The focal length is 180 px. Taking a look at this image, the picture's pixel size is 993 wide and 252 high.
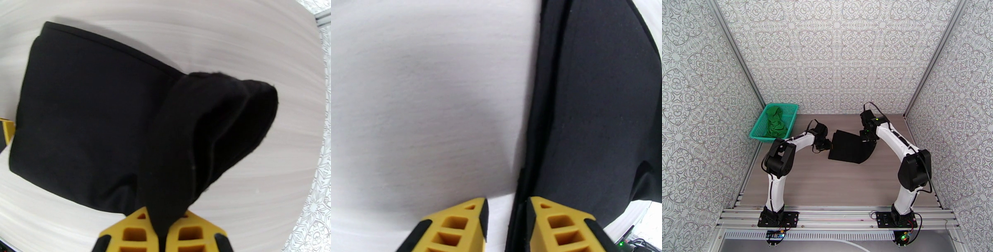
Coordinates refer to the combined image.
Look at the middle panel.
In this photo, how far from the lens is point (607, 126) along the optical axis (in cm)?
11.1

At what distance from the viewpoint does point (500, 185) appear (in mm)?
91

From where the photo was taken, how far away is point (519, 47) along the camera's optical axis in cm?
7.9

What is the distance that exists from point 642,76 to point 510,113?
0.481 ft

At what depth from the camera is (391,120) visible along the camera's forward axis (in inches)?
2.46

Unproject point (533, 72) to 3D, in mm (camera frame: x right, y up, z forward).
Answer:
(16, 26, 85)

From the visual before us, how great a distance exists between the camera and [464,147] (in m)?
0.079

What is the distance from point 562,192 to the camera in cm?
10.8

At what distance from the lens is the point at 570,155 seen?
0.331 ft

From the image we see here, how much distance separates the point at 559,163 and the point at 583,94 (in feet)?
0.144

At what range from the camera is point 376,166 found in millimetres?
63

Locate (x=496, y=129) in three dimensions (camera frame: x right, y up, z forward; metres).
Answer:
(-0.003, -0.003, 0.083)

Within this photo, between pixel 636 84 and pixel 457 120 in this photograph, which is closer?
pixel 457 120

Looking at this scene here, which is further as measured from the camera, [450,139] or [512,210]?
[512,210]

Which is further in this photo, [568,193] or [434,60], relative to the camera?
[568,193]

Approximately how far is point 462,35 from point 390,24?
1.36 inches

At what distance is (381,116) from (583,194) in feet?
0.483
